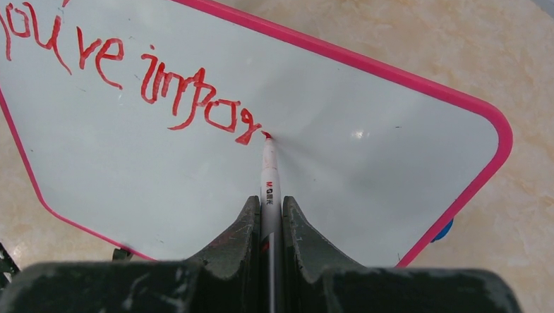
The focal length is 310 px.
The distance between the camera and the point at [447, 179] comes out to 16.9 cm.
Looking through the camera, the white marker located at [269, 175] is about 15.0 cm away.
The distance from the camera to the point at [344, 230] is 21.6 cm.
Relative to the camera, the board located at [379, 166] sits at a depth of 17.8 cm.
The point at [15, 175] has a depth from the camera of 38.9 cm.
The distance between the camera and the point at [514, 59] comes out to 37.6 cm.
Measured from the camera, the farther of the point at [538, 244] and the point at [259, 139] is the point at [538, 244].
